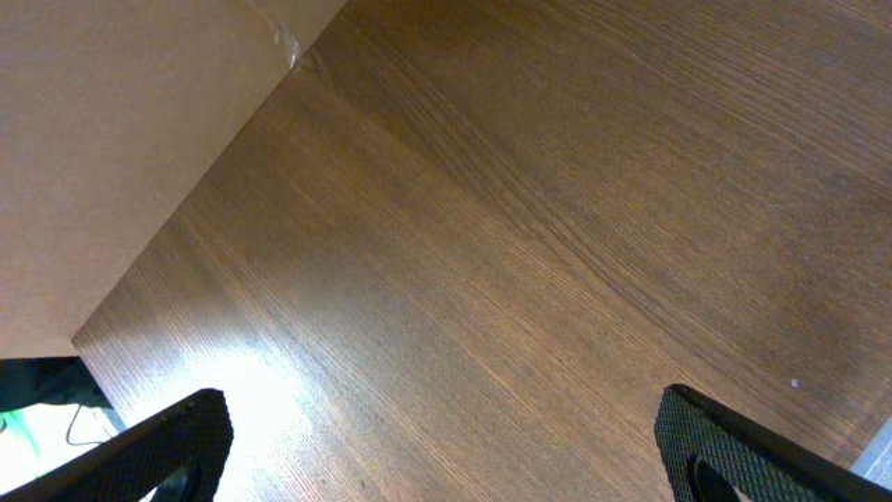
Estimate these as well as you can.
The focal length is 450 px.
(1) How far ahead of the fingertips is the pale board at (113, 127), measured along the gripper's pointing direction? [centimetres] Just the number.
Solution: 30.8
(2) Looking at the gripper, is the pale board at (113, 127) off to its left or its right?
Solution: left
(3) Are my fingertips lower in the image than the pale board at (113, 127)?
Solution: yes
